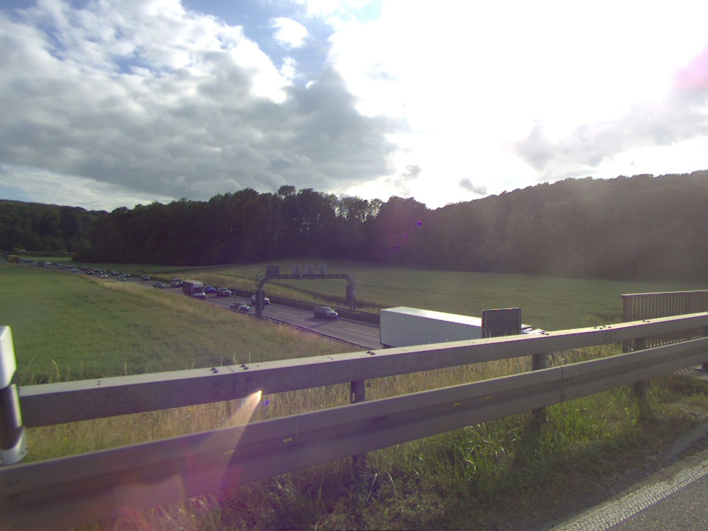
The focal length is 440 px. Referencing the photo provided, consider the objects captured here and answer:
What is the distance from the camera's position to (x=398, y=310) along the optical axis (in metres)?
36.1

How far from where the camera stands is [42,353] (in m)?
27.6

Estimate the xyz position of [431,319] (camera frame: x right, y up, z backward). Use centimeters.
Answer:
(589, -392, -3285)

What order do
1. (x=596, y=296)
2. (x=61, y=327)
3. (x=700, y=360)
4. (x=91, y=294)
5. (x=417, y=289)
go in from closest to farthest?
(x=700, y=360), (x=61, y=327), (x=91, y=294), (x=596, y=296), (x=417, y=289)

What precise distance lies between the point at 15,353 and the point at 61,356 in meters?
3.02

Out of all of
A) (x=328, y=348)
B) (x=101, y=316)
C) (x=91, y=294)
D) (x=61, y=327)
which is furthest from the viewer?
(x=91, y=294)

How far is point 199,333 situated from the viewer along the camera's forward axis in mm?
35414

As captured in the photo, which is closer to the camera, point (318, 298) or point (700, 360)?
point (700, 360)

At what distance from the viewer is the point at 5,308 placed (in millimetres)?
49708

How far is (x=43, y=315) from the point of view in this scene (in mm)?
43680

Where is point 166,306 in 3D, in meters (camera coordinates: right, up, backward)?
(-22.30, -4.75, -53.08)

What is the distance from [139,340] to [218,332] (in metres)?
6.34

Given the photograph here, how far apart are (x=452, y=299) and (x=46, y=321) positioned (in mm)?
47881

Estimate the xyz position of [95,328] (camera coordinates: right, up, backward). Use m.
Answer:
(-21.88, -5.09, -37.94)

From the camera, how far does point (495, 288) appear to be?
249 ft

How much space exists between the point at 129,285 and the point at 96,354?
55151mm

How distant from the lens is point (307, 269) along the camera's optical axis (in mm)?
56983

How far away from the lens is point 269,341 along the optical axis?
32535 mm

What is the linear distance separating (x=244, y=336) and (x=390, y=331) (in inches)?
475

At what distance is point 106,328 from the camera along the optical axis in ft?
123

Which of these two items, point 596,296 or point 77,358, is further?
point 596,296

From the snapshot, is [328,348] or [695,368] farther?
[328,348]

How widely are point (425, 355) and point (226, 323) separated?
19124mm
